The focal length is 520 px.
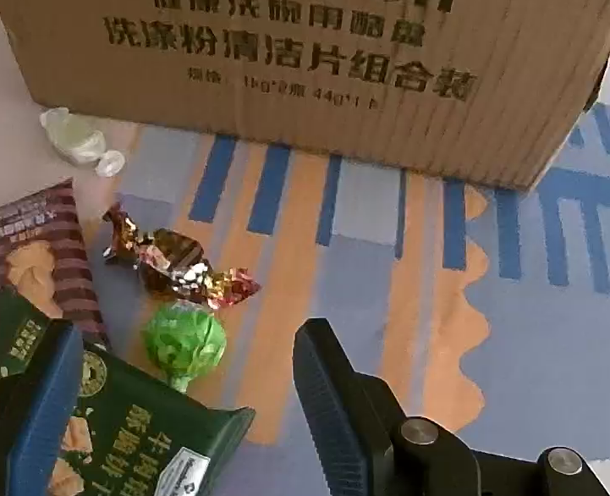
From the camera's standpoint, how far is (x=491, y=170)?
20.2 centimetres

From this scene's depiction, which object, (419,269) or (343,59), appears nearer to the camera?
(343,59)

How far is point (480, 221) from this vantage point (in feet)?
0.675

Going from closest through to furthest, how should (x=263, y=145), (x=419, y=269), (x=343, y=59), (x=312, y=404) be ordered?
1. (x=312, y=404)
2. (x=343, y=59)
3. (x=419, y=269)
4. (x=263, y=145)

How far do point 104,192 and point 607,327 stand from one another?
212mm

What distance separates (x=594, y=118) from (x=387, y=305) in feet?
0.544

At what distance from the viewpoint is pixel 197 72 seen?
18.1cm

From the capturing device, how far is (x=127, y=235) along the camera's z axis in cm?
17.3

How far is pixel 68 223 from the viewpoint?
0.178 metres

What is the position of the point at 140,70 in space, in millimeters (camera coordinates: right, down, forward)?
(-62, -68, 184)

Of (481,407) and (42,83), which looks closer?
(481,407)

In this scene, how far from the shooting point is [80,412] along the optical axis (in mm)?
133

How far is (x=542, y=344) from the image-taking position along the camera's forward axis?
0.592 ft

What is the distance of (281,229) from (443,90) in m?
0.078

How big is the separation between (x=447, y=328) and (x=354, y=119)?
0.083 meters

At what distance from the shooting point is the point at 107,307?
6.78 inches

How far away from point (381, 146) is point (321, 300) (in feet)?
0.212

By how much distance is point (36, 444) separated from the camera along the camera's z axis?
0.076m

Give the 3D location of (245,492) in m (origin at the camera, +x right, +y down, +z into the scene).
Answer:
(-0.015, 0.075, 0.148)

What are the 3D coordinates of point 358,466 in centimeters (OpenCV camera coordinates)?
(1.0, 3.5, 8.0)

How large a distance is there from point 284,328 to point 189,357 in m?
0.039

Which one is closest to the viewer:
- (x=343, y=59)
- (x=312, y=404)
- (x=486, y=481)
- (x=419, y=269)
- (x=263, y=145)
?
(x=486, y=481)

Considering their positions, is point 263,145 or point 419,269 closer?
point 419,269
